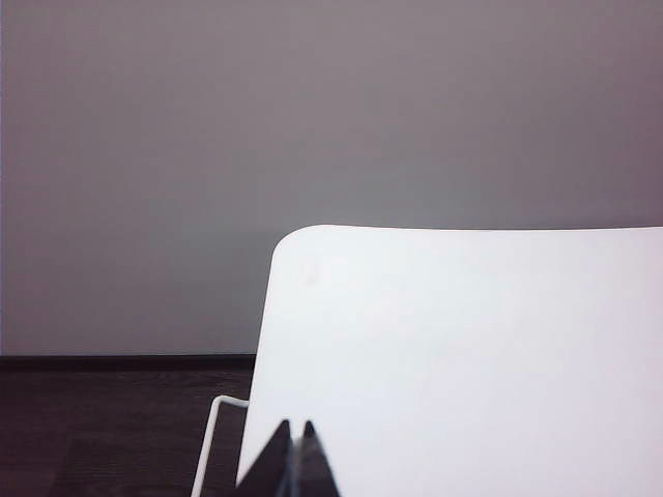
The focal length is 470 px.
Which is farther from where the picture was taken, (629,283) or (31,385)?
(31,385)

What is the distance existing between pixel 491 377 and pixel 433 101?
19.80 inches

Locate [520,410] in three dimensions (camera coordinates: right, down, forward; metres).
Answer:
(0.120, 0.107, 0.315)

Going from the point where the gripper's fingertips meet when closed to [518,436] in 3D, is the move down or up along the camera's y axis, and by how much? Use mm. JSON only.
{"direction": "down", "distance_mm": 81}

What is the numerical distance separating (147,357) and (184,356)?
89mm

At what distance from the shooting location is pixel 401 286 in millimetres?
413

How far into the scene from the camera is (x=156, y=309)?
1.02 m

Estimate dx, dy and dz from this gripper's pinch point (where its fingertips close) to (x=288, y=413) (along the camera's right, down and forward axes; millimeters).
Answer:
(-26, 73, 224)

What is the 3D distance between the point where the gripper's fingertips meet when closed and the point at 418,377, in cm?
25.8

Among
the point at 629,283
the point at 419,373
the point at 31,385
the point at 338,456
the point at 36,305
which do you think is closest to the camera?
the point at 338,456

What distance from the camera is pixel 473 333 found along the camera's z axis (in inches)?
14.49

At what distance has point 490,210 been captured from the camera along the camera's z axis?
0.85 metres

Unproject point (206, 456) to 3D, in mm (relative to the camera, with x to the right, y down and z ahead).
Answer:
(-93, 143, 328)

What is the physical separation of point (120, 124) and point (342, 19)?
0.38 m

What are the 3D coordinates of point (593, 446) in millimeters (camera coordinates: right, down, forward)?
(157, 122, 293)

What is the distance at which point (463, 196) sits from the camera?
832 mm

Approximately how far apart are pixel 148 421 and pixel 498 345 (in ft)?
3.17

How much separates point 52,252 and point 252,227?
397 millimetres

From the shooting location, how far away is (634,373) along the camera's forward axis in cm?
33.3

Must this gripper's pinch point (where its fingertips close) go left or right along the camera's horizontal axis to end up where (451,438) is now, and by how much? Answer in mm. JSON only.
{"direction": "right", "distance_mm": 80}

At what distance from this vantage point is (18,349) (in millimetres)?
1114

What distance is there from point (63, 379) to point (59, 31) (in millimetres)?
865

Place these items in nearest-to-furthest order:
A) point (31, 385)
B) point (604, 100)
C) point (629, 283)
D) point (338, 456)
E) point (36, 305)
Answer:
1. point (338, 456)
2. point (629, 283)
3. point (604, 100)
4. point (36, 305)
5. point (31, 385)

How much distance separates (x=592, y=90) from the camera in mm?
713

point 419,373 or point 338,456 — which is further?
point 419,373

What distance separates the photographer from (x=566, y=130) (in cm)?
75.5

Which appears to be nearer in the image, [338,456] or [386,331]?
[338,456]
